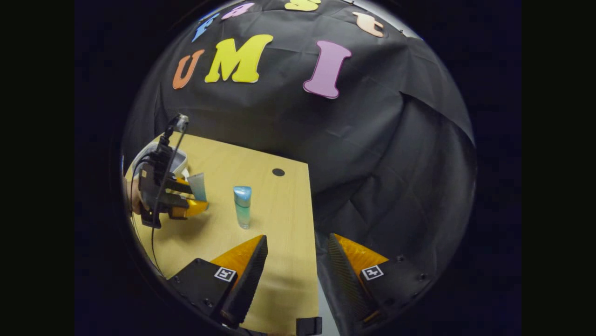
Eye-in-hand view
- How far does the bottle located at <242, 205> sit from pixel <377, 137> in cm? Format: JSON
- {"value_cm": 70.2}
- How far is pixel <368, 176> from me, looking through this camera in cm? Format: JSON
- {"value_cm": 79.4}
- whats closer to the camera the bottle located at <242, 205> or pixel <202, 162>
Format: JSON
- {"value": "bottle located at <242, 205>"}
- From where the camera sits, does pixel <274, 271> lie nearer than pixel <298, 148>? Format: JSON
- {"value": true}
- How far does pixel <377, 137> lie from the point of view of this shot in cm? Format: JSON
- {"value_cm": 66.3}
